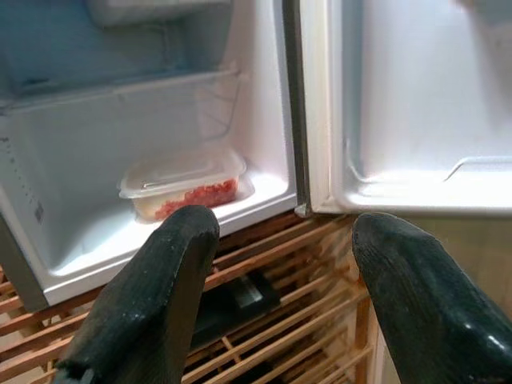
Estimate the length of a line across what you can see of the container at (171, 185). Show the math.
Actual span ≈ 18.2 cm
Edge pixels: (122, 198), (245, 166)
Apparent span = √((245 − 122)² + (198 − 166)²) = 127 px
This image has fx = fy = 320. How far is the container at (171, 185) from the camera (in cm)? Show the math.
Depth = focal length × actual span ÷ apparent span = 320 × 18.2 ÷ 127 = 45.9 cm
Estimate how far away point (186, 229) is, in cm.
7.8
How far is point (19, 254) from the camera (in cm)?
34.2
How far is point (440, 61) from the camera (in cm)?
32.5
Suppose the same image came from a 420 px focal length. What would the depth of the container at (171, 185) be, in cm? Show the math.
Depth = focal length × actual span ÷ apparent span = 420 × 18.2 ÷ 127 = 60.2 cm
